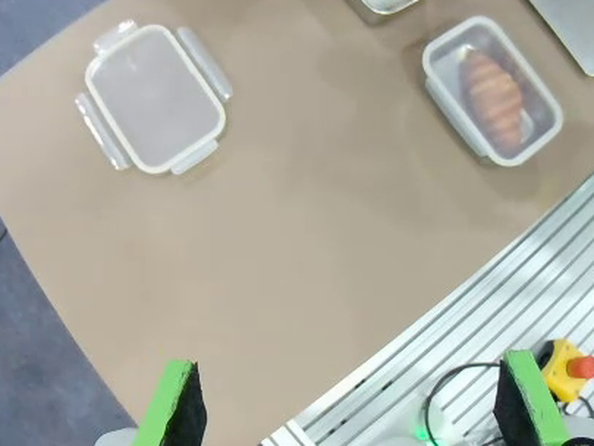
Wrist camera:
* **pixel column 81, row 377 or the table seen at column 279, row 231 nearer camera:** The table seen at column 279, row 231
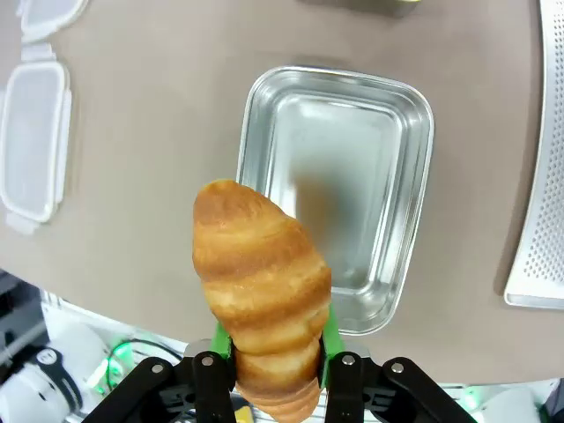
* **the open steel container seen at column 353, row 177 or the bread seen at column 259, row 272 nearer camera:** The bread
